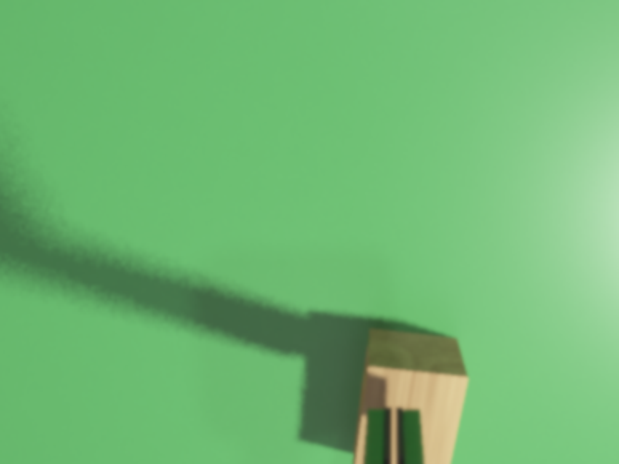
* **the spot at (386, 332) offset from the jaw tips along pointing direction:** 2 centimetres.
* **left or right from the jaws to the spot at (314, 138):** Left.
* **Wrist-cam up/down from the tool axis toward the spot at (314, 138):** Up.
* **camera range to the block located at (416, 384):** 12 centimetres.
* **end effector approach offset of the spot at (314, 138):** 2 centimetres.
